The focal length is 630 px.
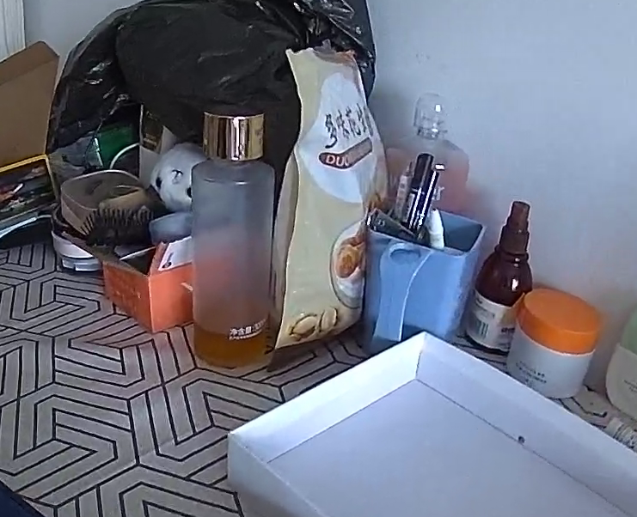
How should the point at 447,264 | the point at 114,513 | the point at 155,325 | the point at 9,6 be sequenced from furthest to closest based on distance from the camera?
1. the point at 9,6
2. the point at 155,325
3. the point at 447,264
4. the point at 114,513

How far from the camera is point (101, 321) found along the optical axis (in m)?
0.510

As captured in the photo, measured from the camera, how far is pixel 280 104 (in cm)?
42.0

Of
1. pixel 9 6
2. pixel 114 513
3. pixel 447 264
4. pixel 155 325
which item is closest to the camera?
pixel 114 513

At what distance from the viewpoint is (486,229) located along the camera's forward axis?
0.527m

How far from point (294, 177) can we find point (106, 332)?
21.0 cm

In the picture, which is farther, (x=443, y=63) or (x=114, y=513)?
(x=443, y=63)

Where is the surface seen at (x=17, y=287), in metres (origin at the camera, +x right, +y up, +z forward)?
(-0.279, -0.018, 0.555)

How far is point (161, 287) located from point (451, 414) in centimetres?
23.7

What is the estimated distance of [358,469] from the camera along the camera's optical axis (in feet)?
1.238

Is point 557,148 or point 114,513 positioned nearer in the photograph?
point 114,513

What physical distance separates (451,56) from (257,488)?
0.376 metres

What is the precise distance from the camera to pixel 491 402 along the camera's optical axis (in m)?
0.423

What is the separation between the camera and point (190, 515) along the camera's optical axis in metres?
0.333

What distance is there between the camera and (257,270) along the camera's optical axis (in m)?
0.443

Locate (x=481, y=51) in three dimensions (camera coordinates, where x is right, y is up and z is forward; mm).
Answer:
(133, 171, 493)

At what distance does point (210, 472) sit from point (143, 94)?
1.034ft

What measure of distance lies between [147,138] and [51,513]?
1.234ft

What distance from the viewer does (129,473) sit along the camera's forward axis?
0.358 m

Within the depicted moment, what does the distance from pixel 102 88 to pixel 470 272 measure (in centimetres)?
36.4

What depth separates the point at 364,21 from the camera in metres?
0.528

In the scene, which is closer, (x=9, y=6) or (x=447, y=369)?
(x=447, y=369)

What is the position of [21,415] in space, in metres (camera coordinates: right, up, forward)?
(-0.202, -0.102, 0.395)
